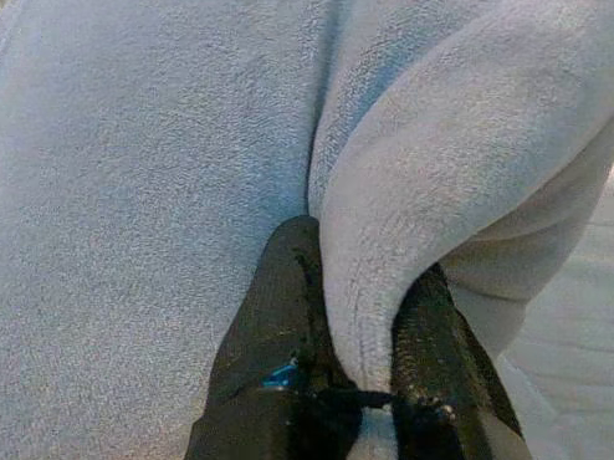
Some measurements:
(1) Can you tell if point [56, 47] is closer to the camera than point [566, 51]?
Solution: no
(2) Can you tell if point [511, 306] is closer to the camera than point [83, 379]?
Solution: no
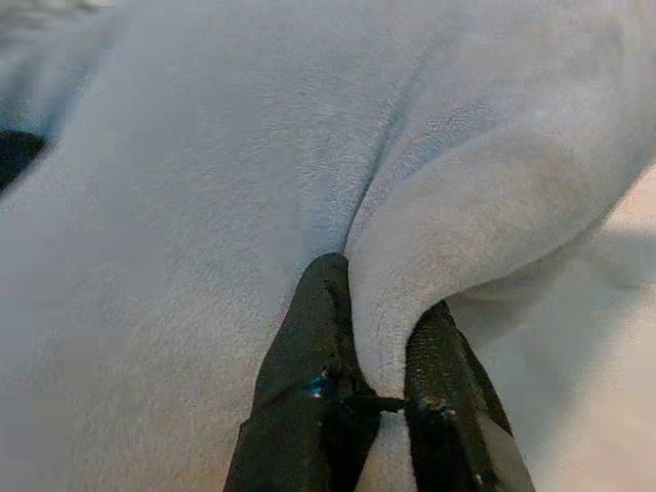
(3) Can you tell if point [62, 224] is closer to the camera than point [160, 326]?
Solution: no
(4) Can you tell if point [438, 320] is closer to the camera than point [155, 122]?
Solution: yes
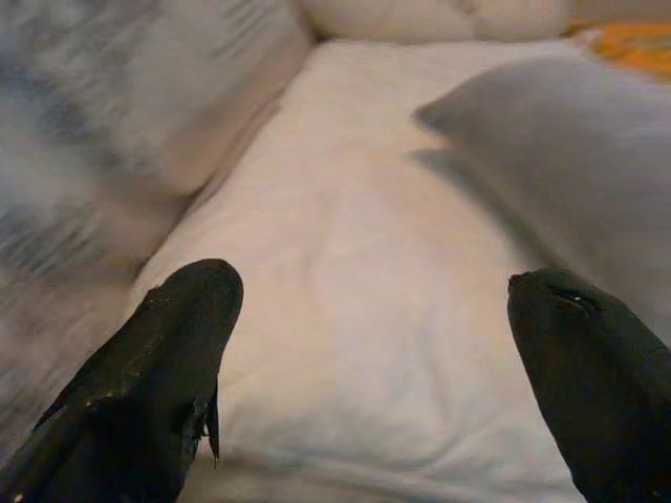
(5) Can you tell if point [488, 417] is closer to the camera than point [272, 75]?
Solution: yes
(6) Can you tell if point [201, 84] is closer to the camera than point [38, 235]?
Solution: no
